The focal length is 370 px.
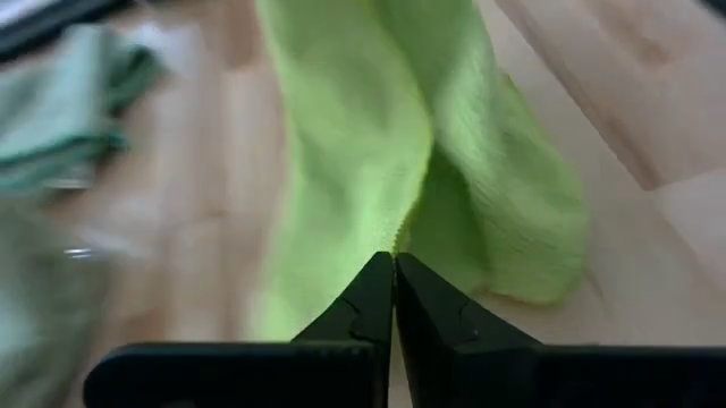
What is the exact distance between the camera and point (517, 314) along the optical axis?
6.57 inches

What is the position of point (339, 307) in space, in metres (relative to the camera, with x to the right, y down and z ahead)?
(-0.005, 0.019, 0.070)

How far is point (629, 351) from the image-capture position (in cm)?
3.5

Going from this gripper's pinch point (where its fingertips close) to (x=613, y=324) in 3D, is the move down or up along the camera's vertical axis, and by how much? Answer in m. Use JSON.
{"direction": "down", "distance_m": 0.031}

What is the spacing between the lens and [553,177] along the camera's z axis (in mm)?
179

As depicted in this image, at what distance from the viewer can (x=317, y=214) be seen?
211 millimetres

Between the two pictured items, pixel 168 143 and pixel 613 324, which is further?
pixel 168 143

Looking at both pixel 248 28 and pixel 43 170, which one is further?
pixel 248 28

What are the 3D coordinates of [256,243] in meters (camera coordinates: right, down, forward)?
(-0.067, 0.022, 0.226)

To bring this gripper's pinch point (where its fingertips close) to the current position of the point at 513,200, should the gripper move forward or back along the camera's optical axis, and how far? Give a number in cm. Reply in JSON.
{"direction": "forward", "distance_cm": 5.1}

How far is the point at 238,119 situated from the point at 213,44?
12.0 centimetres

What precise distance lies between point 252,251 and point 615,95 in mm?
230

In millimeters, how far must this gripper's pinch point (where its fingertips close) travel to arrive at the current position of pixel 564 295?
99

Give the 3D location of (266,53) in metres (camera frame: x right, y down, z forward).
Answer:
(-0.087, -0.134, 0.320)

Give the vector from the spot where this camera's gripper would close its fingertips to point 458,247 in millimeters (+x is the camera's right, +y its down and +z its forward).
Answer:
(34, 0, 66)

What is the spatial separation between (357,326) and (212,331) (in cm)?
17.4

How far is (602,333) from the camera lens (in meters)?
0.15

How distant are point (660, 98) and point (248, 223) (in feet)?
0.81

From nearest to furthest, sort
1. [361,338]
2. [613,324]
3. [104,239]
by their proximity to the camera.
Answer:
[361,338] → [613,324] → [104,239]

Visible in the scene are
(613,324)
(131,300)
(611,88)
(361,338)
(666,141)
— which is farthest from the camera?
(131,300)

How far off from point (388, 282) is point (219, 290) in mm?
168

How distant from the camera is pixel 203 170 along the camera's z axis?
0.27 m

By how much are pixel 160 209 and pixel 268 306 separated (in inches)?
4.95

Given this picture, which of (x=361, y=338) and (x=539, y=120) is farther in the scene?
(x=539, y=120)

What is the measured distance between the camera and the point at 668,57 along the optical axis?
20.8 cm

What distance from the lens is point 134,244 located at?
255mm

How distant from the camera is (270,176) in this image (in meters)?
0.25
